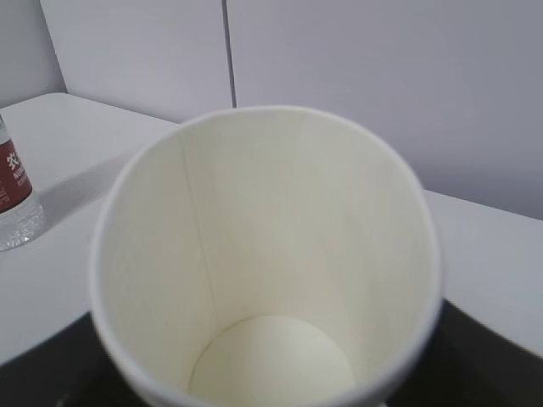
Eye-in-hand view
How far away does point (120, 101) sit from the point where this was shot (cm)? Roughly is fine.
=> 68 cm
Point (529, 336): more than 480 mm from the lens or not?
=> no
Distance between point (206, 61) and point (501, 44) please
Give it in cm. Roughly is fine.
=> 33 cm
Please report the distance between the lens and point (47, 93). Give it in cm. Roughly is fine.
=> 77 cm
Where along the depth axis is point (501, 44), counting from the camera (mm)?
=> 336 mm
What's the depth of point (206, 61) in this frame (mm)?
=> 520 mm
